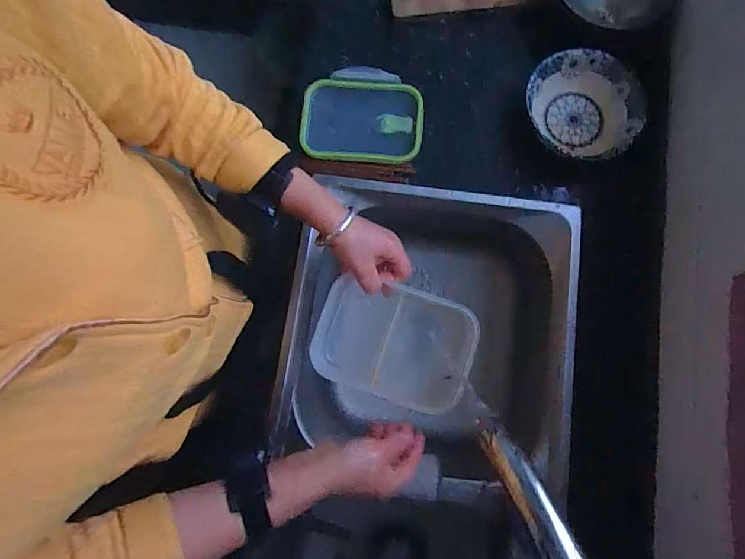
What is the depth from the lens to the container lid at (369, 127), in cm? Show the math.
Opposite edges: (300, 121), (424, 121)
True size across the line of sight ≈ 18.5 cm
Size in pixels = 424 − 300 = 124 px
Focal length ≈ 420 px
Distance from the camera = focal length × true size ÷ size in pixels = 420 × 18.5 ÷ 124 = 62.7 cm
